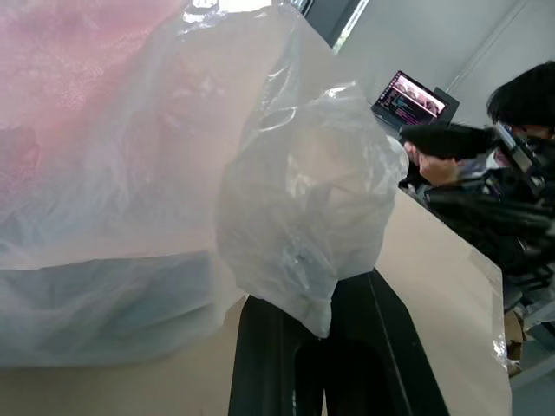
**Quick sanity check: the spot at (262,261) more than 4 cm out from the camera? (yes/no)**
Yes

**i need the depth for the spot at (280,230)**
About 6.3 cm

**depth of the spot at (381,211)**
About 6.7 cm

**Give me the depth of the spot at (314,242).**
About 6.2 cm

